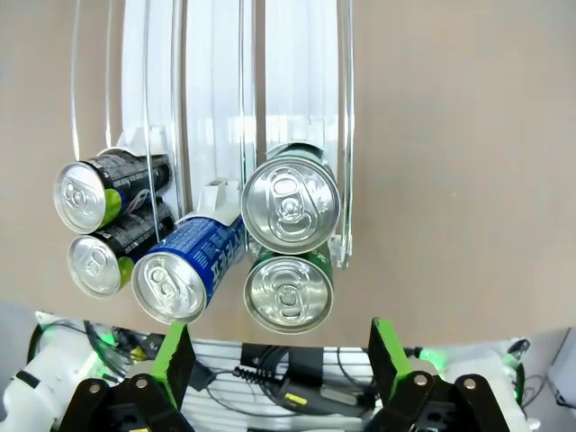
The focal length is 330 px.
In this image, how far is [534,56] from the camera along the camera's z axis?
239 mm

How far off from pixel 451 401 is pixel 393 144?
0.25 meters

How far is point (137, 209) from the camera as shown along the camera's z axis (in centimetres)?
27.0

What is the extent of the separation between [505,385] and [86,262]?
2.010 feet

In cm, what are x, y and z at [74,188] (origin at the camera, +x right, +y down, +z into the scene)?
(-15.0, -2.5, 19.5)

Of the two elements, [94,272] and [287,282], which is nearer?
[287,282]

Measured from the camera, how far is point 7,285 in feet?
1.31

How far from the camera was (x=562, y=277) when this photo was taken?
30.8 centimetres

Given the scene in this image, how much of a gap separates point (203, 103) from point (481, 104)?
0.27 m

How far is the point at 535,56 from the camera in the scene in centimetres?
23.9

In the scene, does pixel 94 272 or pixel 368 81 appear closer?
pixel 94 272

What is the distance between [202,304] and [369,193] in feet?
0.62

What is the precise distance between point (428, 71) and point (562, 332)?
1.91 m

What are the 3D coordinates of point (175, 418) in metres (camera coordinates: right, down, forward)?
(-0.031, 0.054, 0.076)

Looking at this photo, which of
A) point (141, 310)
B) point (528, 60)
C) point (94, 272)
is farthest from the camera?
point (141, 310)

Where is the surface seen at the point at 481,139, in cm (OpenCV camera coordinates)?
(19.0, -8.3, 27.6)

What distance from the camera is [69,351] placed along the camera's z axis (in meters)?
0.53

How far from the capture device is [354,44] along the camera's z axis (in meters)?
0.26

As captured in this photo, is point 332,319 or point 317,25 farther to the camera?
point 332,319

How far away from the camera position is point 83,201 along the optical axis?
0.20 m

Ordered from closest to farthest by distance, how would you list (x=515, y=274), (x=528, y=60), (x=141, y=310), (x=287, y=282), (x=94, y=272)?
(x=287, y=282), (x=94, y=272), (x=528, y=60), (x=515, y=274), (x=141, y=310)

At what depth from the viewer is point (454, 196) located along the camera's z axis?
29.6cm

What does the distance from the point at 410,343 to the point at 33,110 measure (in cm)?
54.7
